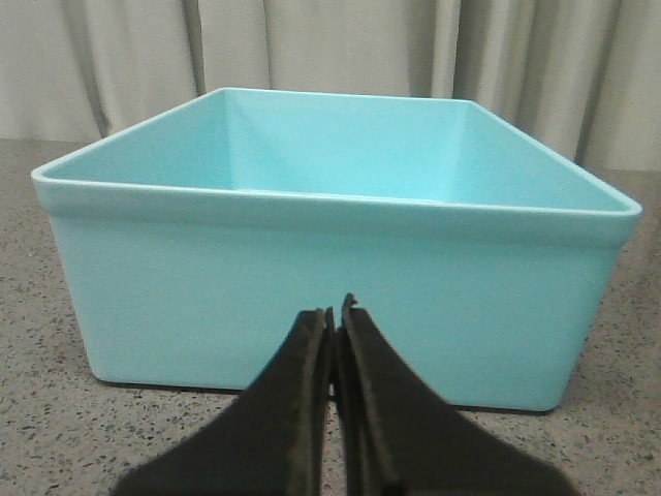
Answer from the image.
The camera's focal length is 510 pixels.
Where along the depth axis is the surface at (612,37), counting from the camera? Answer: approximately 65.5 cm
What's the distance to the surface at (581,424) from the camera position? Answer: approximately 22.9 cm
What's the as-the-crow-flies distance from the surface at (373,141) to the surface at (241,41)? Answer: approximately 24.4 cm
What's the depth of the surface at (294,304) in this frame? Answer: approximately 21.4 cm
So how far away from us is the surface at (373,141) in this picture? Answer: approximately 48.6 cm
